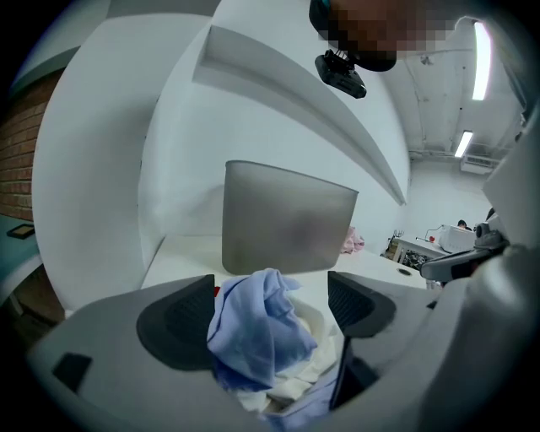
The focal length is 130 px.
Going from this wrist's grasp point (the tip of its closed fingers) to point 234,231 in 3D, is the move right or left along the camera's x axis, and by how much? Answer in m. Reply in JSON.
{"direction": "left", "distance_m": 0.079}

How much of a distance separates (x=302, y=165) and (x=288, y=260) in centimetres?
48.9

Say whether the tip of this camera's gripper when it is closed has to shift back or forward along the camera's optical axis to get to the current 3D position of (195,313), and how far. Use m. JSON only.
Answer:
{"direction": "back", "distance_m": 0.059}

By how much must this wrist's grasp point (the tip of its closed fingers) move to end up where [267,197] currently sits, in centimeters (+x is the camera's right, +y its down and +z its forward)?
(-1.6, -8.3, 11.8)

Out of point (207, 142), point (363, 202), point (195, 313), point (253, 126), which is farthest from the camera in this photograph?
point (363, 202)

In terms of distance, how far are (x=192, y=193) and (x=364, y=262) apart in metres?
0.67

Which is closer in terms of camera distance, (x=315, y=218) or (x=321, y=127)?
(x=315, y=218)

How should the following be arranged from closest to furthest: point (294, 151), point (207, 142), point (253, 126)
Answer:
point (207, 142) → point (253, 126) → point (294, 151)

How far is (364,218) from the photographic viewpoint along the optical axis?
1211 millimetres

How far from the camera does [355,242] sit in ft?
1.65

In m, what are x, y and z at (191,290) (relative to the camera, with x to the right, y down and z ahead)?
(-0.040, 0.038, 0.051)

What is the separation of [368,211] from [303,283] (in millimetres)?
1409

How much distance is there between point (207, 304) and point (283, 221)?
7.88 inches

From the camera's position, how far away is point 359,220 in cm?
112.6

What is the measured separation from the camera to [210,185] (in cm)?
41.1

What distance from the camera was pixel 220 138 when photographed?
1.284 ft

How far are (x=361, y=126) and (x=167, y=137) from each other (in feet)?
3.21

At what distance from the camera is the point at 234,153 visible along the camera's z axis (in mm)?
429

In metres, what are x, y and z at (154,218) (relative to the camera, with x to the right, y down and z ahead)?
(-0.361, 0.012, 0.308)

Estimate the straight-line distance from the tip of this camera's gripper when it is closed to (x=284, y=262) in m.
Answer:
0.18

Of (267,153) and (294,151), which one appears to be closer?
(267,153)

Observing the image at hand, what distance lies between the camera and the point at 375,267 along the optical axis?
376 mm

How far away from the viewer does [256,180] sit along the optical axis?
21.5 centimetres

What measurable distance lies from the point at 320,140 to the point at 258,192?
63.0cm

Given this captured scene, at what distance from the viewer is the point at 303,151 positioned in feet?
1.93

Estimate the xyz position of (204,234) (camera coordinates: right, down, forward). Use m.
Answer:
(-0.248, 0.076, 0.429)

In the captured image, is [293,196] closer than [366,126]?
Yes
